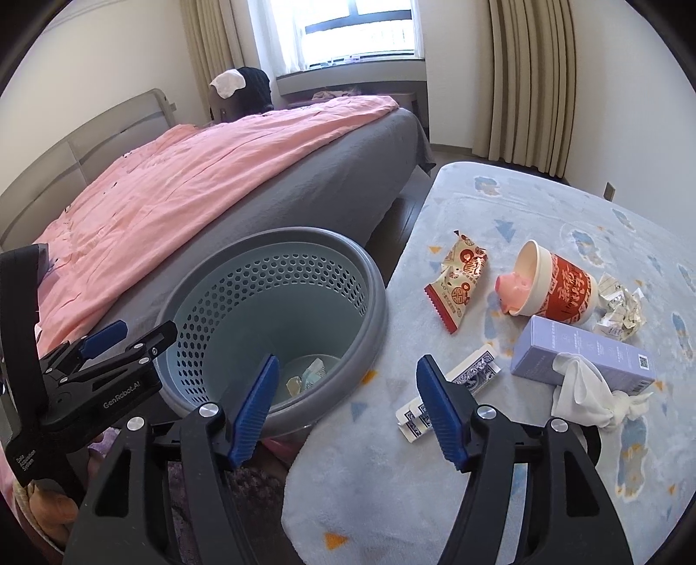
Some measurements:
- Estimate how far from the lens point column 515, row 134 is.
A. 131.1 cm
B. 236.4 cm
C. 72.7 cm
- A
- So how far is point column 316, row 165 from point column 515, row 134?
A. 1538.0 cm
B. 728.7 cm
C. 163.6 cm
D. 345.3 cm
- C
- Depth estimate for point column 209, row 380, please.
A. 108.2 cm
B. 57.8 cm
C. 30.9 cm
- C
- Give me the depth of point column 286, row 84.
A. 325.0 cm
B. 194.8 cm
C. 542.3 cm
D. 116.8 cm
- B
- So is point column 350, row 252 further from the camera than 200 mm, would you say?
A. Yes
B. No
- A
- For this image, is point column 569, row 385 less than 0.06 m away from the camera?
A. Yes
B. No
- B
